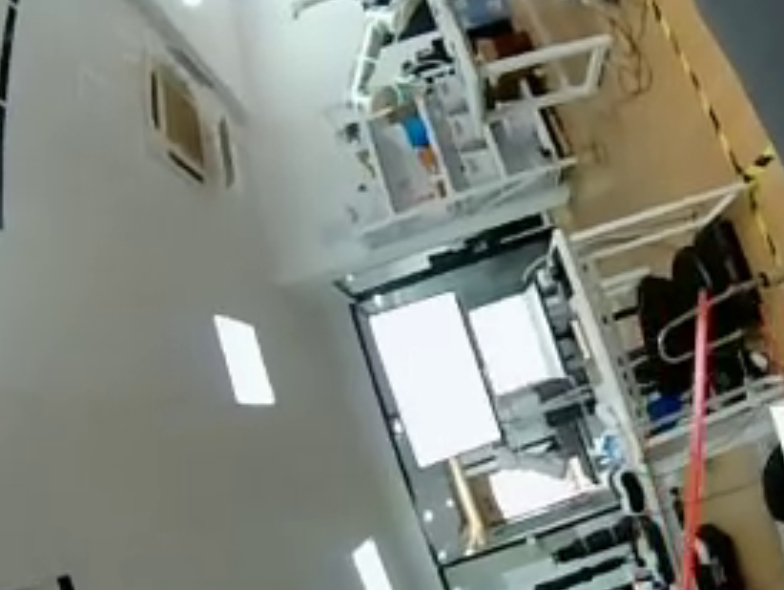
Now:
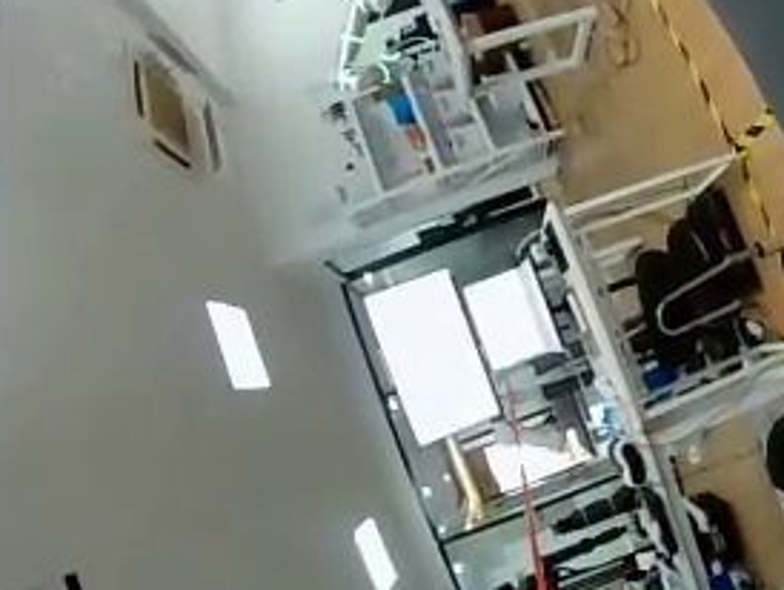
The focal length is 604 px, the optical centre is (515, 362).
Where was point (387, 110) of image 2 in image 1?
[401, 132]
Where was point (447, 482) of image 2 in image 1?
[450, 507]
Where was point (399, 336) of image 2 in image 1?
[403, 358]
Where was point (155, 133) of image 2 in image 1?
[170, 145]
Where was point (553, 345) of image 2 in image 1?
[557, 371]
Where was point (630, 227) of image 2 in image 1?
[638, 256]
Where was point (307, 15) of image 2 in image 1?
[324, 35]
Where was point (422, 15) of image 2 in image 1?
[438, 39]
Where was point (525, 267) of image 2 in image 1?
[530, 292]
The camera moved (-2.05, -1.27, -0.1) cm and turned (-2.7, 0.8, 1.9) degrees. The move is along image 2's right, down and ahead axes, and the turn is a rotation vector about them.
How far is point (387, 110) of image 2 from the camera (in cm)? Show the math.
Match in image 1: (401, 132)
Lens distortion: too large to triangulate
Depth ≈ 461.9 cm
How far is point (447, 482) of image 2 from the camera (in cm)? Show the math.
Match in image 1: (450, 507)
Lens distortion: small
With the camera's turn undone = (450, 507) rotated by (2.7, -0.8, -1.9) degrees = (446, 480)
Disparity in y = 480 - 482 = -2 px, too small to triangulate
Depth ≈ 642.7 cm
